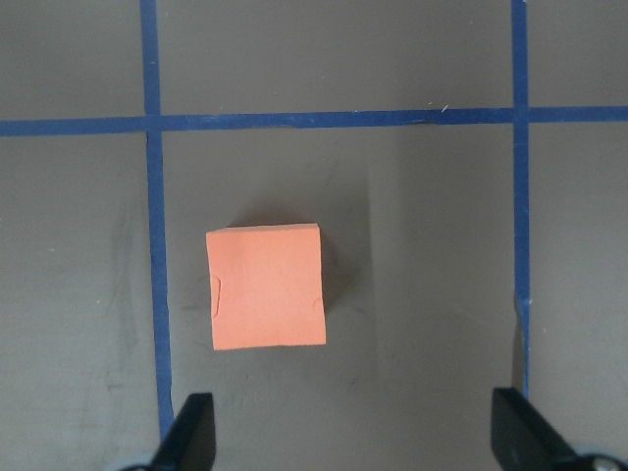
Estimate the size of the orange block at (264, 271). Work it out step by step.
True span ≈ 6.4 cm
Endpoints: (262, 227), (269, 345)
Apparent span = √((269 - 262)² + (345 - 227)²) = 118 px
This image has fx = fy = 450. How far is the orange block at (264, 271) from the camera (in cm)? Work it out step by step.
Depth = focal length · true span / apparent span = 450 · 6.4 / 118 = 24.4 cm
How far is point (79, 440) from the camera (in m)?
0.30
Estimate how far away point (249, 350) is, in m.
0.30
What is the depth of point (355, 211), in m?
0.29
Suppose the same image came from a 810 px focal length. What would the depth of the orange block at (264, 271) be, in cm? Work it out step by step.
Depth = focal length · true span / apparent span = 810 · 6.4 / 118 = 43.9 cm
